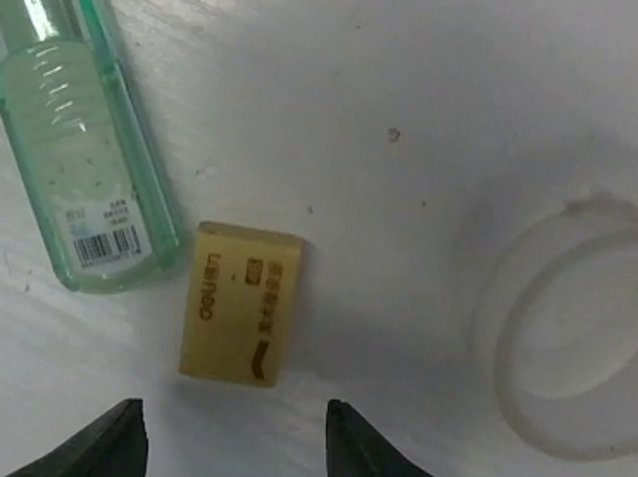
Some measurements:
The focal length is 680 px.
Ignoring sideways offset, the beige eraser block located at (247, 267) is ahead of the fingertips along the approach axis by 1.8 centimetres.
